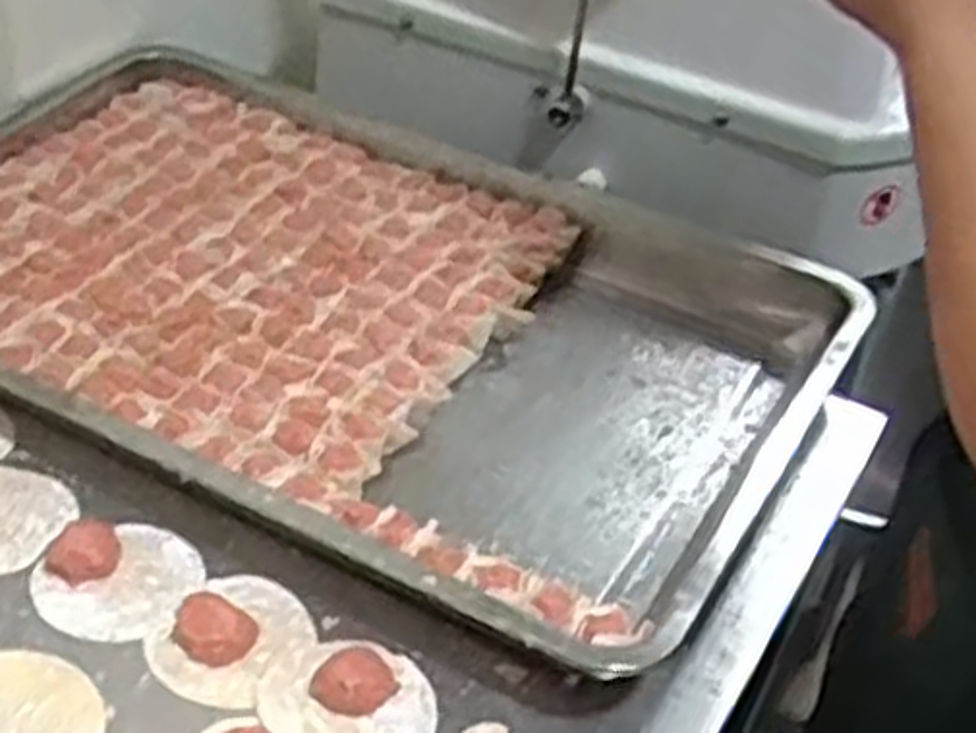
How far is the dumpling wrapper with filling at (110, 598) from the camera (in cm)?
69.7
